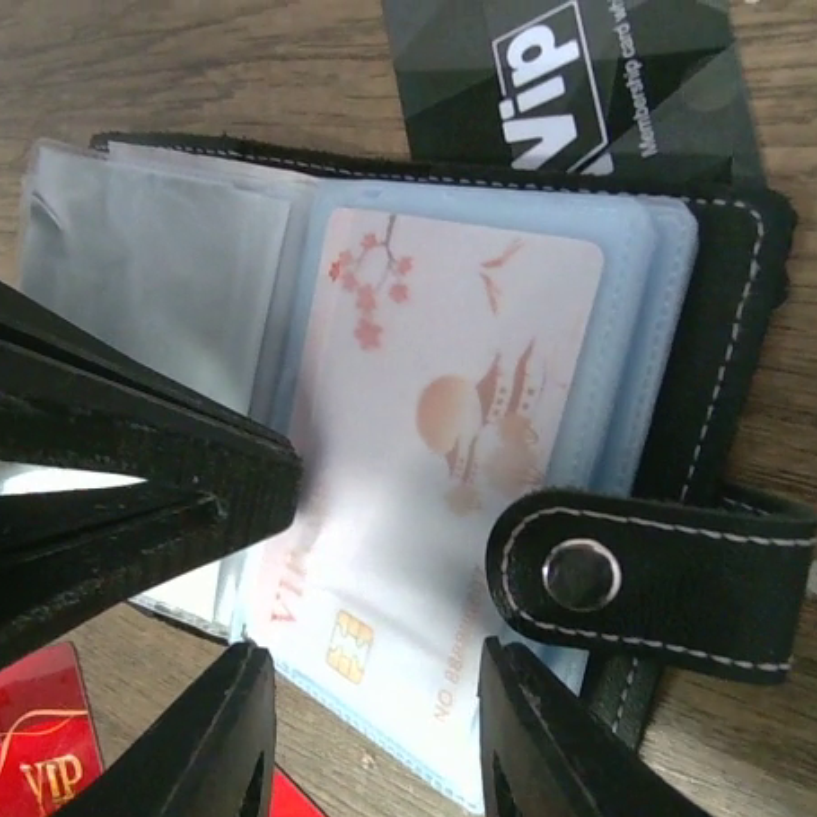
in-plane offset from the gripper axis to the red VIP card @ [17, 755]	Left: 10.5 centimetres, down: 10.1 centimetres.
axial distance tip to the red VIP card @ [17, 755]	7.2 centimetres.
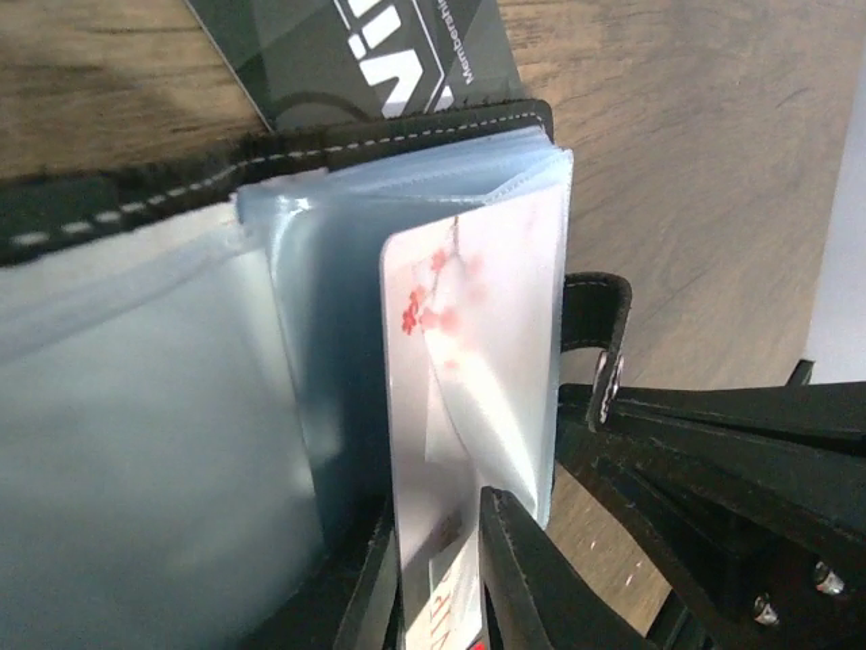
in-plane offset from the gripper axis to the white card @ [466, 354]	Right: 0.4 centimetres, up: 3.1 centimetres.
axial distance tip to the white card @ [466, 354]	0.6 centimetres.
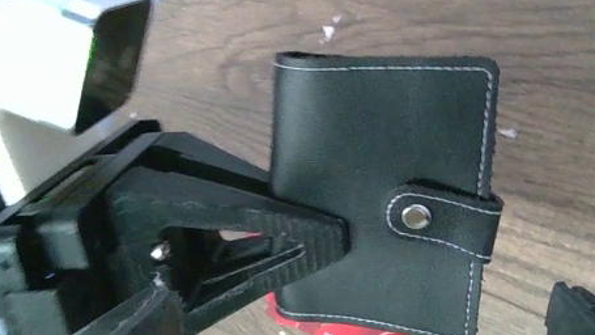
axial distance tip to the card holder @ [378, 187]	8.1 centimetres.
